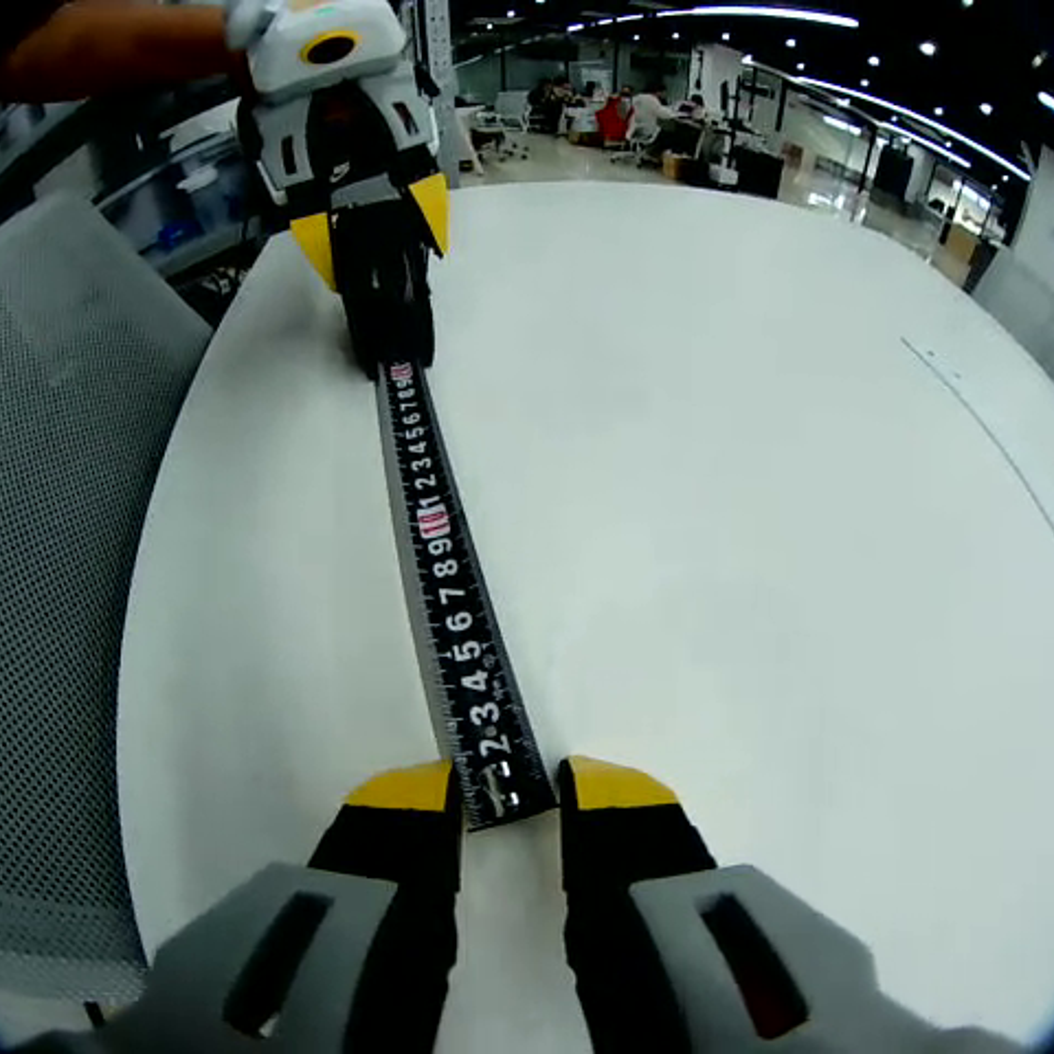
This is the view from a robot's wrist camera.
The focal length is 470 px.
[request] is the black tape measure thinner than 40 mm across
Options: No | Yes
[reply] Yes
